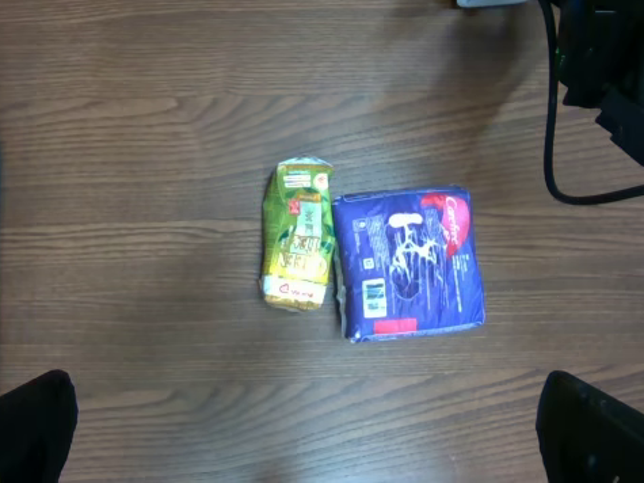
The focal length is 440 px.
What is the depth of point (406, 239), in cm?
37.8
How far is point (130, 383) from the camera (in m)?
0.42
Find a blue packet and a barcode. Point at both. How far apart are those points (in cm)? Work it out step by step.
Blue packet: pixel (410, 295), depth ≈ 37.7 cm
Barcode: pixel (373, 285), depth ≈ 37.8 cm
Offset in the image plane ≈ 3.2 cm
Depth offset = 37.8 - 37.7 = 0.1 cm
Total distance = √(offset in the image plane² + depth offset²) = √(3.2² + 0.1²) = 3.2 cm
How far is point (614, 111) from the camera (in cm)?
26.0
